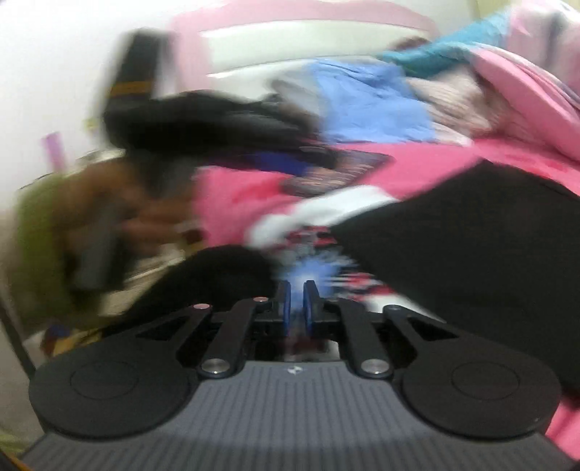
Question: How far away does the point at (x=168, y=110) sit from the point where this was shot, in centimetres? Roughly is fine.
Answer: 13

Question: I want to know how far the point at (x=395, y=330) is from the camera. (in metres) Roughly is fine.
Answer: 0.07

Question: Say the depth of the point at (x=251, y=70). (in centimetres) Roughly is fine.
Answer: 96

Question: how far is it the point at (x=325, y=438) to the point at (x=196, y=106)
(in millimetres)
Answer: 153

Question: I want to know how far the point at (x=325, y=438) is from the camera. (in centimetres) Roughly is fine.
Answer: 4

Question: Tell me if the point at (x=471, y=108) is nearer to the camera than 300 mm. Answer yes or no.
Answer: no

